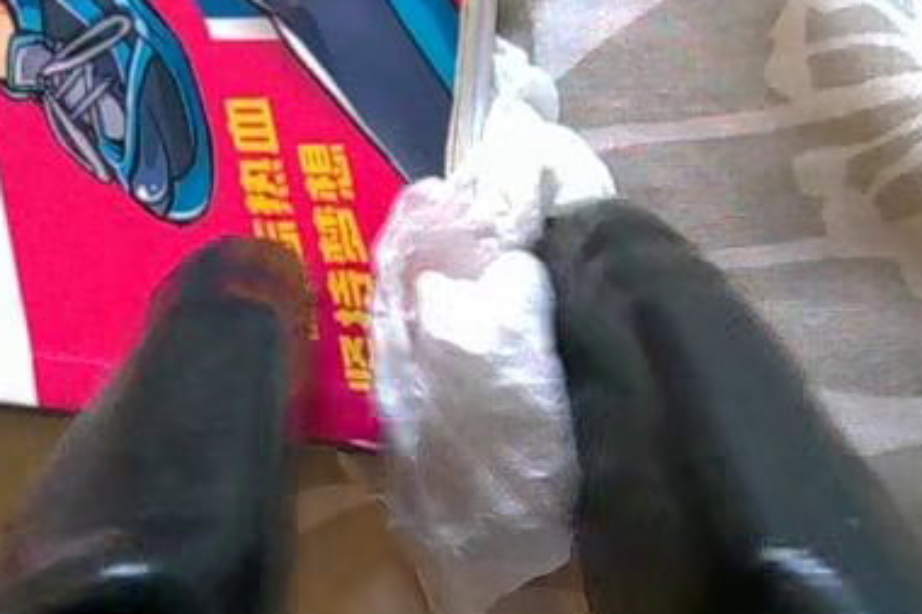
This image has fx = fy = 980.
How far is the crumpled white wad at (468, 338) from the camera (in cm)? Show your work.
Actual span ≈ 2.0 cm
Edge pixels: (372, 327), (556, 348)
Span in pixels = √((556 - 372)² + (348 - 327)²) = 185 px
Depth = focal length · actual span / span in pixels = 980 · 2.0 / 185 = 10.6 cm
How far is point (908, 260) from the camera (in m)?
0.10
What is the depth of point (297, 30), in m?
0.11
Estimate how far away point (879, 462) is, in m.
0.11
